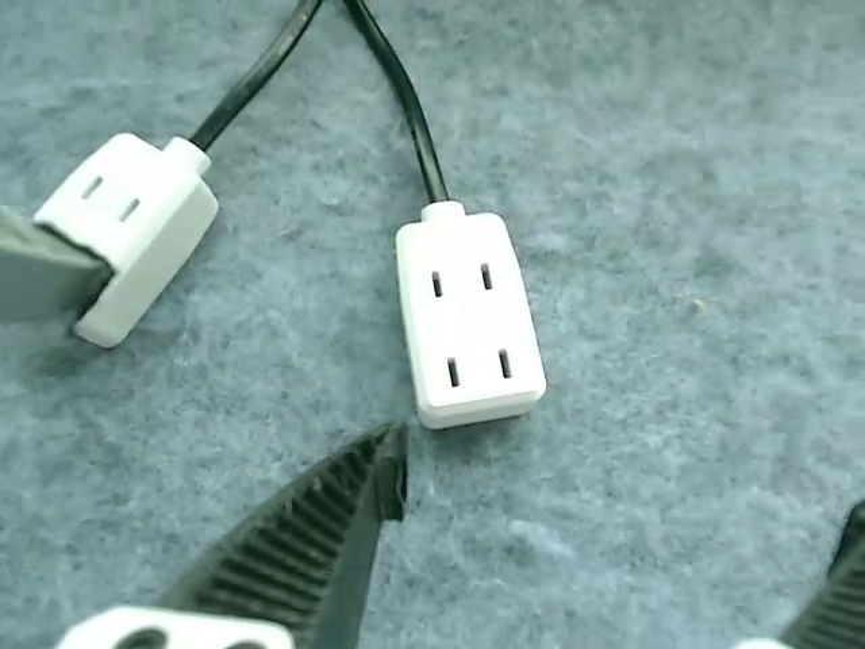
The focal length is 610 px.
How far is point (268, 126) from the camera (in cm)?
18.2
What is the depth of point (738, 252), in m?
0.171
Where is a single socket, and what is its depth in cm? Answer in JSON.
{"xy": [130, 230], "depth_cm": 14.8}
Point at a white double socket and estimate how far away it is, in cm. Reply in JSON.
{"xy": [469, 318], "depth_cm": 14.2}
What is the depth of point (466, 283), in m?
0.145
